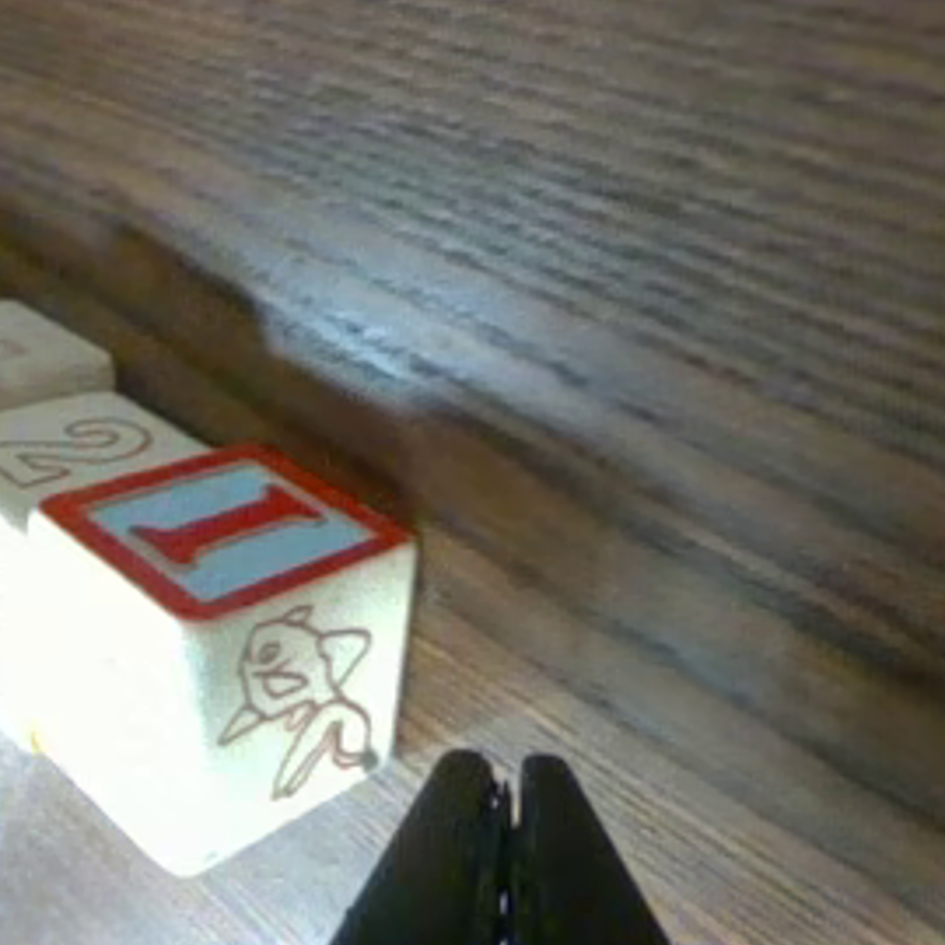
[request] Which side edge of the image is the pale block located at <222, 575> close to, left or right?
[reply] left
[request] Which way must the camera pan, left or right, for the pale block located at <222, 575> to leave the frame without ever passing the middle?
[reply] right
